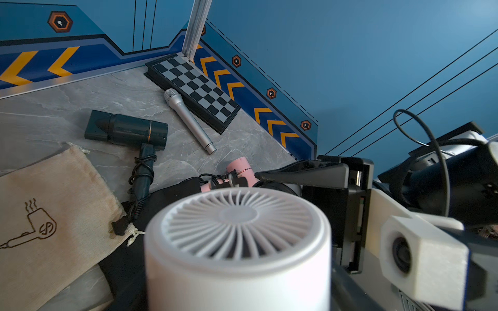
<question>Quick one: in the image, is the pink hair dryer at (241,165) right of the beige bag at (59,205) or left of it?</question>
<answer>right</answer>
<question>to bring the beige bag at (59,205) to the pink hair dryer at (241,165), closer to camera or farther from camera?</question>
<answer>farther</answer>
